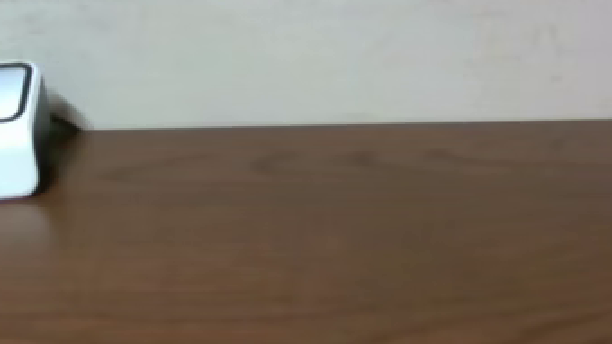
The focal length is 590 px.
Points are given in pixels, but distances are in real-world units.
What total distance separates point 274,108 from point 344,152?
0.09 metres

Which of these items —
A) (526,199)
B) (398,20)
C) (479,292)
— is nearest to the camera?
(479,292)

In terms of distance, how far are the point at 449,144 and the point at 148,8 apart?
30.3 centimetres

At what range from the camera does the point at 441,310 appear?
1.158 ft

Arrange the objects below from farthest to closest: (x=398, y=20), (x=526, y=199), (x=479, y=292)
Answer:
(x=398, y=20) → (x=526, y=199) → (x=479, y=292)

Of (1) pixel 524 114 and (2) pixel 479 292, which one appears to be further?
(1) pixel 524 114

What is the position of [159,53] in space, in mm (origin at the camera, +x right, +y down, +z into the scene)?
(-141, -113, 553)

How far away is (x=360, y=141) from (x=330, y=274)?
0.20 m

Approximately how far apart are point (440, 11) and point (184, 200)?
0.947 feet

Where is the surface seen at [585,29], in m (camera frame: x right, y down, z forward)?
(0.251, -0.128, 0.577)

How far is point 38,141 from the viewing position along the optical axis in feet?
1.51

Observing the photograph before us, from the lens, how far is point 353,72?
22.64 inches

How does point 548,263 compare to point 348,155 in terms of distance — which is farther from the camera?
point 348,155

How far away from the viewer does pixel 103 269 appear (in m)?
0.38

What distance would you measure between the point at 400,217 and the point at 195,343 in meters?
0.19

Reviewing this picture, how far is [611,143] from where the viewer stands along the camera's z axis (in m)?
0.57

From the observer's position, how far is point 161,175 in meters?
0.50

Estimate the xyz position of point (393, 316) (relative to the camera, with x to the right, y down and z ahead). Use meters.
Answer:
(0.050, 0.085, 0.348)

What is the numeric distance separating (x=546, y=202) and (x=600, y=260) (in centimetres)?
7.5

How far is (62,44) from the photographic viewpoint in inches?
21.32

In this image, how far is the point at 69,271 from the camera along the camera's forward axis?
1.234 feet

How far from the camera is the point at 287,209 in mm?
453

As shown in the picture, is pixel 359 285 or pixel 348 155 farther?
pixel 348 155
